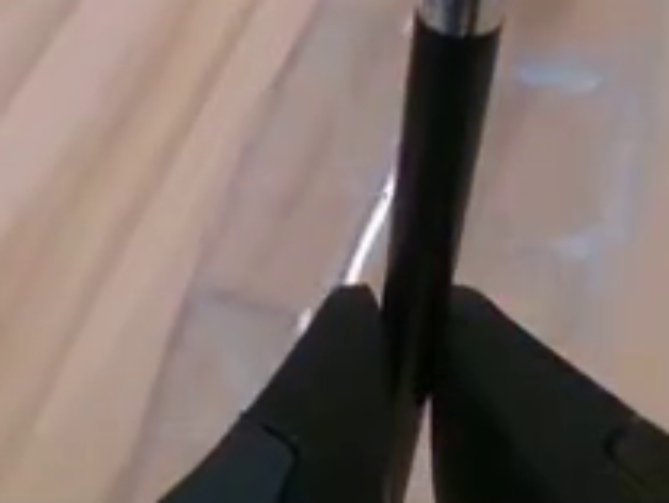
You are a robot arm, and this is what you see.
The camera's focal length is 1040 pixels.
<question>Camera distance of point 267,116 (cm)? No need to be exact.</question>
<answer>The camera is 29 centimeters from point 267,116.</answer>
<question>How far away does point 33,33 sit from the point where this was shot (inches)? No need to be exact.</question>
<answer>It's about 12 inches away.</answer>
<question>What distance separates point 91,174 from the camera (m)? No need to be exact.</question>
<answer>The depth is 0.29 meters.</answer>
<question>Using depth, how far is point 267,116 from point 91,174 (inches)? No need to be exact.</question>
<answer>Estimated: 2 inches.</answer>
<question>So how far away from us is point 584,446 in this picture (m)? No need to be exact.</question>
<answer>Maybe 0.07 meters.</answer>
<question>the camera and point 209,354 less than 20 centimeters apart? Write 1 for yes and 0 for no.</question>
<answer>0</answer>
